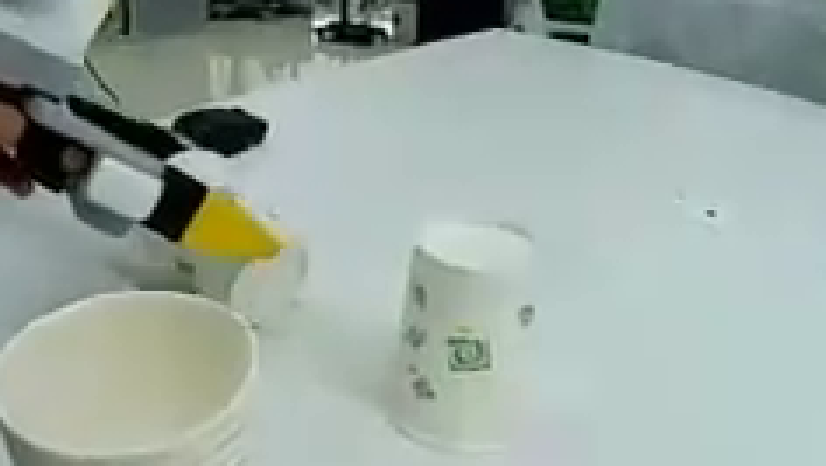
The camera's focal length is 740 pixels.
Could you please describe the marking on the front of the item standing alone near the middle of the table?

It has a green, square-shaped logo with a swirling design inside.

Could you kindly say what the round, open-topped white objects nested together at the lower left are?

They appear to be a stack of paper cups.

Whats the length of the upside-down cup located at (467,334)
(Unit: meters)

about 0.097 m

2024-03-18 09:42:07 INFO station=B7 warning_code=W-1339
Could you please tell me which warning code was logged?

W-1339

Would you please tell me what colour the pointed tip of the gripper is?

The pointed tip of the gripper is yellow.

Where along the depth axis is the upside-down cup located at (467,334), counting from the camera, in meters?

about 0.288 m

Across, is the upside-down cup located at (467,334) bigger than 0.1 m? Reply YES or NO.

NO

